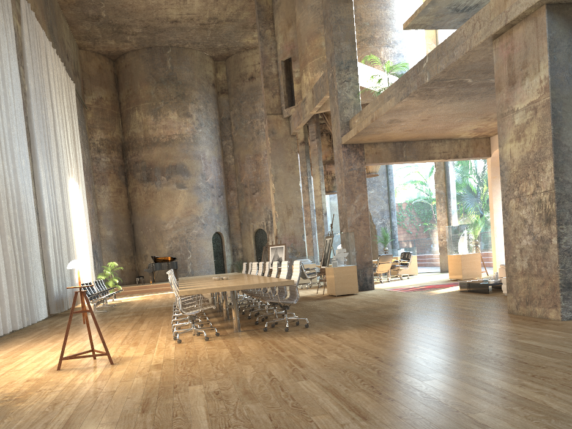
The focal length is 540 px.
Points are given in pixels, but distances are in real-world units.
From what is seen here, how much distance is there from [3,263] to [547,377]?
9.96 meters

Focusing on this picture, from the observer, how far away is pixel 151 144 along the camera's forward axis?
88.2 feet

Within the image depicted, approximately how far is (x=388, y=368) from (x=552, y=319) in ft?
10.4

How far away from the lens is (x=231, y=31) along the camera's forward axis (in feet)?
86.1

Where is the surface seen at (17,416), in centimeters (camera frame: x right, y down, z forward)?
(-219, 163, 419)

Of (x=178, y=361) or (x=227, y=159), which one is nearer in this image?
(x=178, y=361)

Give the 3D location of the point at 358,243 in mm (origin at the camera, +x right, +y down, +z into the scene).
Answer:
(1922, 779, 14233)

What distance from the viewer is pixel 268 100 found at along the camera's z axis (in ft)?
70.2

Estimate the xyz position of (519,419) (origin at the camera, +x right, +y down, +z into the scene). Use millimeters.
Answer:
(1420, 1238, 3126)

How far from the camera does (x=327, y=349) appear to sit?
6042mm

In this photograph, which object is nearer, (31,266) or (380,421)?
(380,421)

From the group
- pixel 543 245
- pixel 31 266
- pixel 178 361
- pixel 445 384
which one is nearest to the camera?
pixel 445 384

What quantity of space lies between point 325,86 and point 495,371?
515 inches

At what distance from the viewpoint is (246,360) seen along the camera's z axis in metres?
5.79

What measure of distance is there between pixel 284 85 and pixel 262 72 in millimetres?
1037

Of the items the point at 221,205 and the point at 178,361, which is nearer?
the point at 178,361

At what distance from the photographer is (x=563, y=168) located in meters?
6.78

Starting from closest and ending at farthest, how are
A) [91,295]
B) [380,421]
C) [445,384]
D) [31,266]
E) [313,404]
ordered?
1. [380,421]
2. [313,404]
3. [445,384]
4. [31,266]
5. [91,295]

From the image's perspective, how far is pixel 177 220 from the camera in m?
26.6

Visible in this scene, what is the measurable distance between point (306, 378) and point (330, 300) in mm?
7520

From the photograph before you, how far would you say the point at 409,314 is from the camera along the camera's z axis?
854 cm

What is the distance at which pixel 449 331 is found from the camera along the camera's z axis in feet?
21.5

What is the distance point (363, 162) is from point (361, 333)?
8109 millimetres
